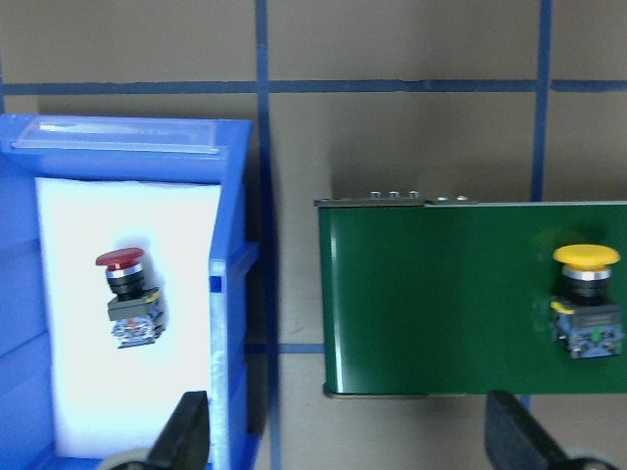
> left or right: which way must the white foam shift to be centred horizontally in the frame?
right
> Say the gripper slides left. Does it end up farther from the blue bin at pixel 88,149?
Nope
> If the gripper has to get away from the blue bin at pixel 88,149, which way should it move vertically in the image, down or up?
down
